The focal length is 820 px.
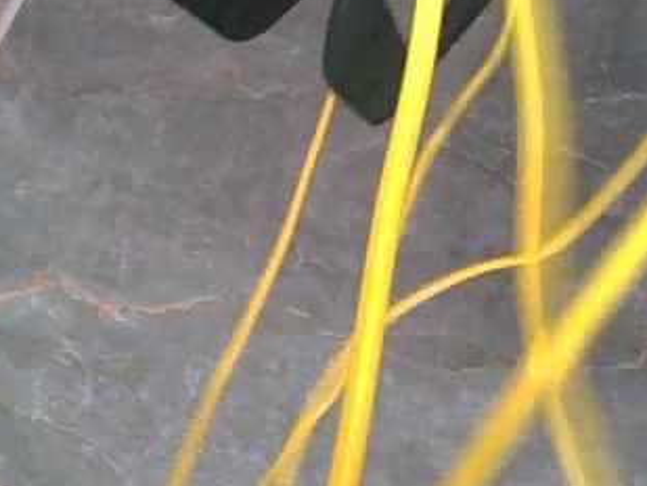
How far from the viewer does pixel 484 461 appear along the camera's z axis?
35.6 cm

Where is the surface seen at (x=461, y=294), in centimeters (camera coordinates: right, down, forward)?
(6.4, 2.4, 38.2)

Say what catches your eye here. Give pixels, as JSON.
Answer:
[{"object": "cables", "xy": [369, 315]}]

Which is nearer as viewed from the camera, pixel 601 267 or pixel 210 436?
pixel 601 267

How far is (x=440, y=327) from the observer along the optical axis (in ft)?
1.25

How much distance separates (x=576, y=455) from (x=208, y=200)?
0.764 ft

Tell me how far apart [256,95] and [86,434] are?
20.9 cm

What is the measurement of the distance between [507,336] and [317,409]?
99mm

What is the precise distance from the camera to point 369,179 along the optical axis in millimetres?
416

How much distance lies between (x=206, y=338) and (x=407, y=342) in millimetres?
111

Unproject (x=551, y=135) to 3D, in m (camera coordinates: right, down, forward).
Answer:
(0.105, -0.049, 0.384)

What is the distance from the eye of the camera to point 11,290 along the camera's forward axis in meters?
0.49

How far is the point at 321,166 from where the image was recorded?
42.9 cm

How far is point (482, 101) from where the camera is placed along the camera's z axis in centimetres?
40.2

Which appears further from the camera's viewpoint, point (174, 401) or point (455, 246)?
point (174, 401)

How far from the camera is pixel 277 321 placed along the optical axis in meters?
0.42

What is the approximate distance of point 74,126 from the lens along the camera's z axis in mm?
505

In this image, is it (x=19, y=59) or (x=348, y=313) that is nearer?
(x=348, y=313)
